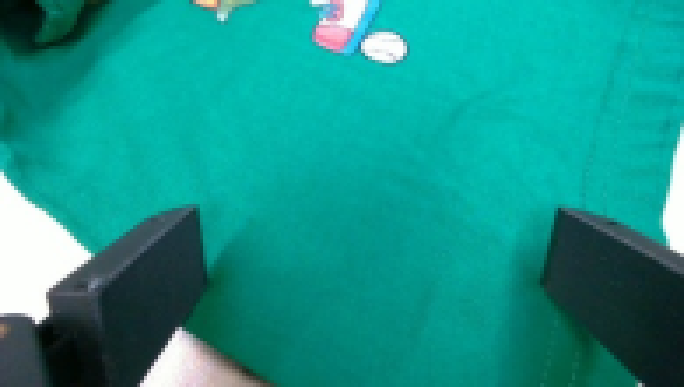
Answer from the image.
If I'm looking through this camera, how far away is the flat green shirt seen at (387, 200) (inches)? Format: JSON {"result_in": 3.9}
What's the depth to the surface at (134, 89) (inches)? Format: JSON {"result_in": 4.6}
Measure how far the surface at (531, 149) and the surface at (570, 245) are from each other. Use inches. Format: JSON {"result_in": 1.5}
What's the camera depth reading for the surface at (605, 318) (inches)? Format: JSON {"result_in": 2.7}
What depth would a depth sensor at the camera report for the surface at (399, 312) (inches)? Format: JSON {"result_in": 3.3}
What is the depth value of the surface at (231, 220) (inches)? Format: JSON {"result_in": 3.8}
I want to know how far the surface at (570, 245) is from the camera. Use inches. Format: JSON {"result_in": 3.0}
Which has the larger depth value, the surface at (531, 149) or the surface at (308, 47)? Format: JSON {"result": "surface at (308, 47)"}
